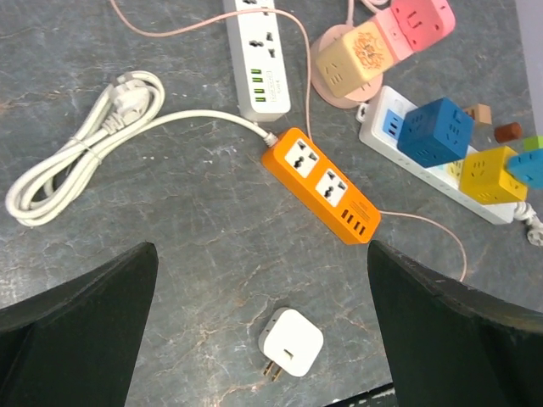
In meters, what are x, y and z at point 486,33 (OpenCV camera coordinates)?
(0.383, -0.303, 0.655)

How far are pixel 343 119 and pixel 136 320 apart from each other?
41.2 cm

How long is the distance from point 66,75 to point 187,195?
6.19 inches

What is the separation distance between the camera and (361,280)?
46.5 cm

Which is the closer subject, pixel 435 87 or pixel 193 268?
pixel 193 268

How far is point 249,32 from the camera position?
398 millimetres

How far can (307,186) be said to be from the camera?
0.41 m

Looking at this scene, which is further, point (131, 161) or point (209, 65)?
point (209, 65)

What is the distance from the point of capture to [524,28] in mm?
723

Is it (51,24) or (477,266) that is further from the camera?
(477,266)

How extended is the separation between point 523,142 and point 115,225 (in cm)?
69.9

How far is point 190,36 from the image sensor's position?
1.304 ft

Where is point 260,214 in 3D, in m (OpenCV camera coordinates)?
(-0.012, 0.013, 0.412)

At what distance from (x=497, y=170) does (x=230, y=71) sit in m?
0.36

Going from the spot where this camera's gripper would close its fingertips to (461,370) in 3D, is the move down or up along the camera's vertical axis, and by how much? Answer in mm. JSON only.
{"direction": "down", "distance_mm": 17}

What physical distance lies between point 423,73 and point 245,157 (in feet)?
1.11

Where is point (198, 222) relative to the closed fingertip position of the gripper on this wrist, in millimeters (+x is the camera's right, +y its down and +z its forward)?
(-71, 1, 229)

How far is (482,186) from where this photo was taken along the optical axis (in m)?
0.50

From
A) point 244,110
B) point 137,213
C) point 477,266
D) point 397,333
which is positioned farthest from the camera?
point 477,266

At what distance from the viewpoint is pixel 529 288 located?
0.63 meters

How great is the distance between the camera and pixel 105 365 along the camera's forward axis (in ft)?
0.33

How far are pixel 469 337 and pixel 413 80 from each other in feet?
1.80

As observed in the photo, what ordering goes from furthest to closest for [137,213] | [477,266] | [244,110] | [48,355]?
[477,266] > [244,110] > [137,213] > [48,355]

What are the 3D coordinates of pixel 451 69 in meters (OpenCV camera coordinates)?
(0.293, -0.217, 0.598)

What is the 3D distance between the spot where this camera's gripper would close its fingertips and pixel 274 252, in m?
0.27

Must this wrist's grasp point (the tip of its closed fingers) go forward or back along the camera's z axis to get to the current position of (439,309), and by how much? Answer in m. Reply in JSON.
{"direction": "back", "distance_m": 0.060}

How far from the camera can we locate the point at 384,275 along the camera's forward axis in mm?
129
